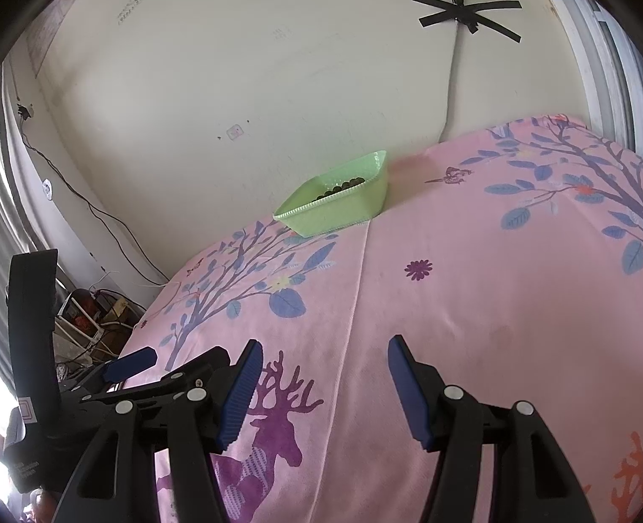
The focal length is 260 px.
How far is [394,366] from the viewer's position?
106 millimetres

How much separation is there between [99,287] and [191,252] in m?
0.370

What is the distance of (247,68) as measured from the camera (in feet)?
1.237

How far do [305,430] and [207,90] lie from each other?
1.899 feet

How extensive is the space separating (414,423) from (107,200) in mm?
946

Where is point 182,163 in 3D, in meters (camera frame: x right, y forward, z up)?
(-0.328, 0.520, 0.237)

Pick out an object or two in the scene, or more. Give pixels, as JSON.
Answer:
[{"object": "tall black handle-like block", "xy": [31, 325]}]

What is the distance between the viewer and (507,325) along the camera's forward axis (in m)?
0.134

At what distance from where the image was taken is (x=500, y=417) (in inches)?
2.43

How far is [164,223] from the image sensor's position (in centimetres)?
64.1

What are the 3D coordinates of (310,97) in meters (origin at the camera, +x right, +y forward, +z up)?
(-0.021, 0.406, 0.300)

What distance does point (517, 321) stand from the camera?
13.1 cm

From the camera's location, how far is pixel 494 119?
1.147 ft

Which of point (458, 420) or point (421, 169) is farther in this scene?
point (421, 169)

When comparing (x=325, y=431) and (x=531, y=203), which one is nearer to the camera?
(x=325, y=431)

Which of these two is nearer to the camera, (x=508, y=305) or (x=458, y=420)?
(x=458, y=420)

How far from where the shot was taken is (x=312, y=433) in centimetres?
14.8

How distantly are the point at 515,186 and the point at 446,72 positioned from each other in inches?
10.21
